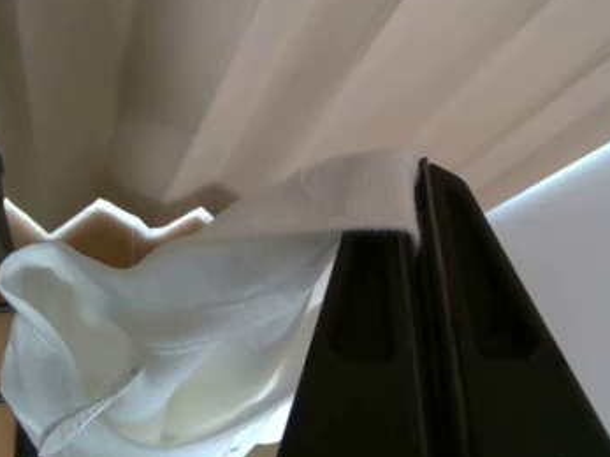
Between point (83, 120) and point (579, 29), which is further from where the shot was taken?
point (83, 120)
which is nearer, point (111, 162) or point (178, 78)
point (178, 78)
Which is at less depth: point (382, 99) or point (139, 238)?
point (382, 99)
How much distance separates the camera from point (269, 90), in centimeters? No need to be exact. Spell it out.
eighty-five centimetres
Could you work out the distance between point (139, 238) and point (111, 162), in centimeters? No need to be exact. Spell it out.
twenty-four centimetres
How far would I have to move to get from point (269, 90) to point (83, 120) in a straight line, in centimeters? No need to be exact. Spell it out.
twenty-nine centimetres
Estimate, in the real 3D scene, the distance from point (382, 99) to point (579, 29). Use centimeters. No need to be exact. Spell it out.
twenty-nine centimetres
